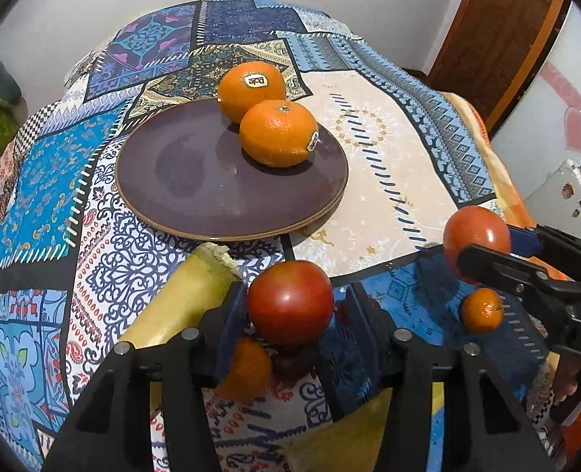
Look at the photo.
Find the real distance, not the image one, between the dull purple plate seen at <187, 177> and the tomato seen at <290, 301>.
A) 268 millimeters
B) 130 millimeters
B
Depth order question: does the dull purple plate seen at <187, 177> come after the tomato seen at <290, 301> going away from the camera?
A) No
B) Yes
B
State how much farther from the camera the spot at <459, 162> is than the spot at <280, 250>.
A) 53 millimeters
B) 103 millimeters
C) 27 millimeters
A
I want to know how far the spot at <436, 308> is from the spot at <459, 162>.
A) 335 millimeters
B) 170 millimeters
B
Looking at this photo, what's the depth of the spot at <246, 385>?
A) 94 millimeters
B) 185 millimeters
A
